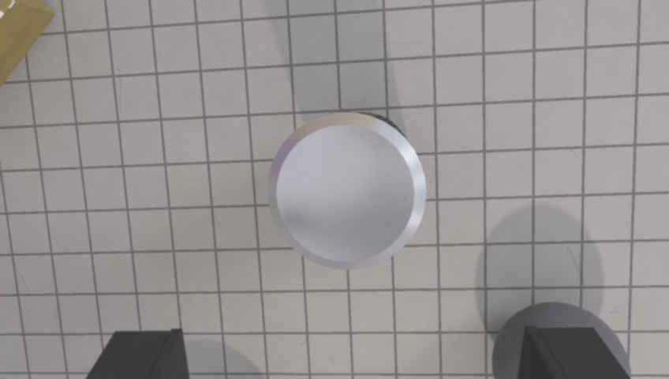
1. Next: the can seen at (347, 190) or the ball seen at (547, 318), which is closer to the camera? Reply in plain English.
The closer one is the can.
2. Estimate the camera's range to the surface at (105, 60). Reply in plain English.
Around 30.8 cm.
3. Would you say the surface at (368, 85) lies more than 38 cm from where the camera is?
Nope
